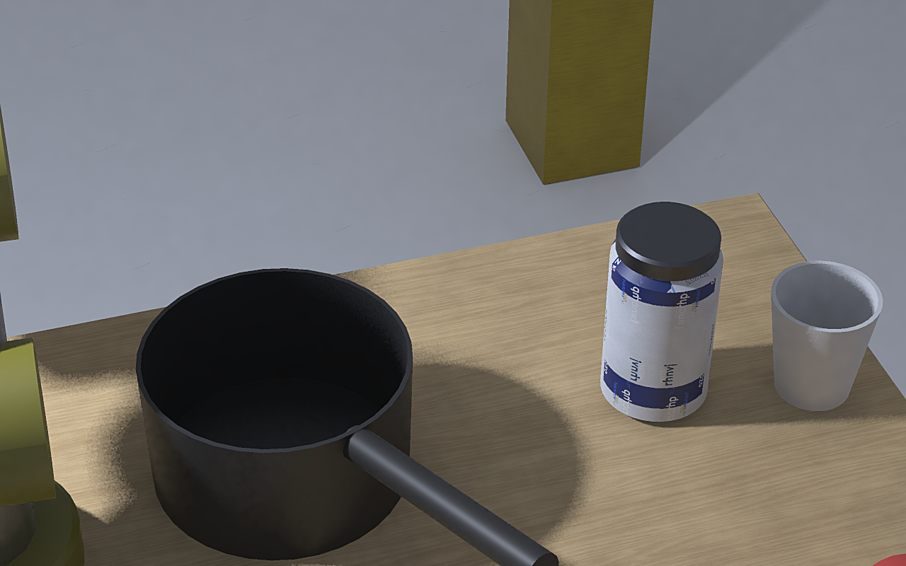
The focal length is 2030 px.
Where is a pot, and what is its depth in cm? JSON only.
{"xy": [287, 393], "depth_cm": 135.5}
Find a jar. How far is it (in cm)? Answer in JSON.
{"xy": [661, 311], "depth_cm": 127.4}
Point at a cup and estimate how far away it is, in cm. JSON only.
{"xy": [816, 352], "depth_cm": 131.0}
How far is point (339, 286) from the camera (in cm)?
130.7
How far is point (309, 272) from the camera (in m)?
1.310
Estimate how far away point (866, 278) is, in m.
1.335
